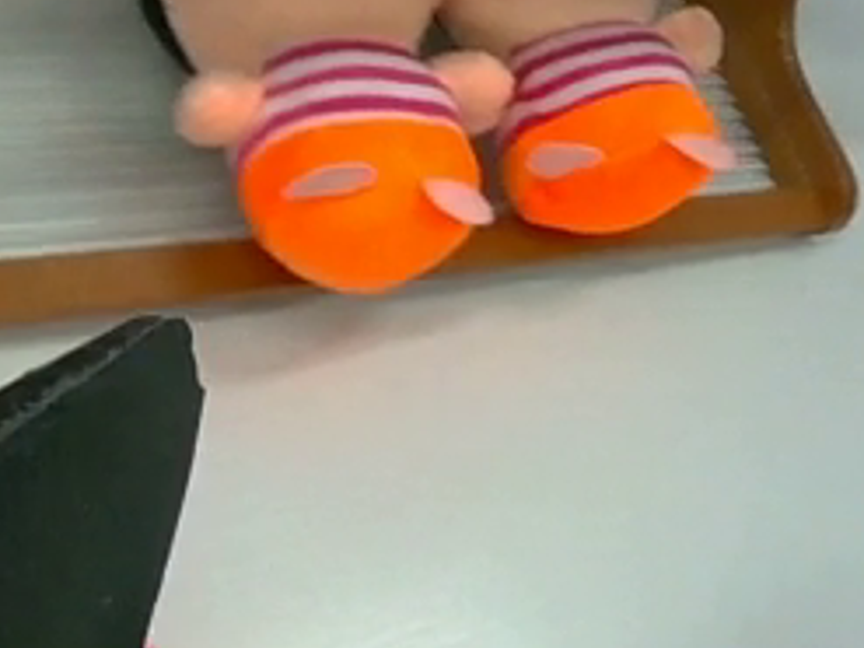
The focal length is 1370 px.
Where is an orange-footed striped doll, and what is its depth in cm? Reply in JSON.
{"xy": [348, 131], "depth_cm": 45.0}
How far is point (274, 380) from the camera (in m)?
0.492
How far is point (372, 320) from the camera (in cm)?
52.5
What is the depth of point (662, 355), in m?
0.582
